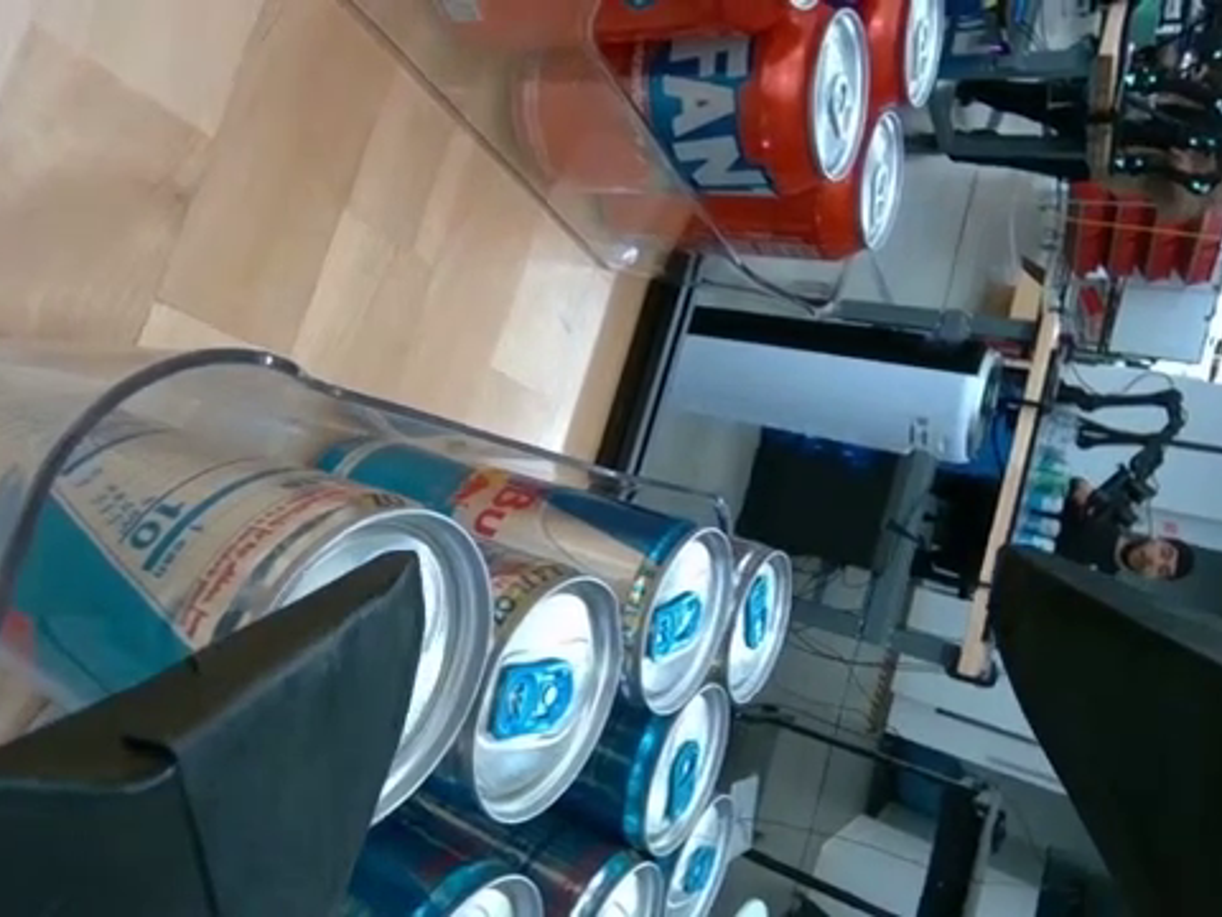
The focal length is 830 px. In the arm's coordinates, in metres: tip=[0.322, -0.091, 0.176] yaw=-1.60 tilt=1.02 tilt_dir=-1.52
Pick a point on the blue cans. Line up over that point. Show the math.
Blue cans: pixel (581, 666)
Going straight down, the gripper lands at: (439, 525)
Error right in the image ≈ 0.042 m
Error up in the image ≈ -0.049 m
Image right, in the arm's axes = (cos(yaw), sin(yaw)) = (cos(-1.60), sin(-1.60)) = (-0.029, -1.000)
Image up, in the arm's axes = (-sin(yaw), cos(yaw)) = (1.000, -0.029)
Move = error right × image right + error up × image up = 0.042 × (-0.029, -1.000) + (-0.049) × (1.000, -0.029) = (-0.050, -0.041) m
Goal = tip + move = (0.322, -0.091) + (-0.050, -0.041) = (0.272, -0.132) m
Length of the move = √((-0.050)² + (-0.041)²) = 0.065 m
Already lined up (within 0.02 m)? 0.065 ≥ 0.02, so no
